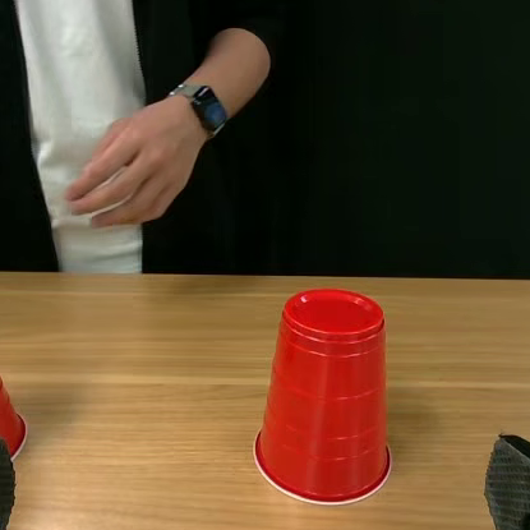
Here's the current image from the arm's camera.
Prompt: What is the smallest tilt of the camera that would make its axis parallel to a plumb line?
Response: 68 degrees.

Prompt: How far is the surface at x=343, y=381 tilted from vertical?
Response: 4 degrees.

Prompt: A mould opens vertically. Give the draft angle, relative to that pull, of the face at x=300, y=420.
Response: 8 degrees.

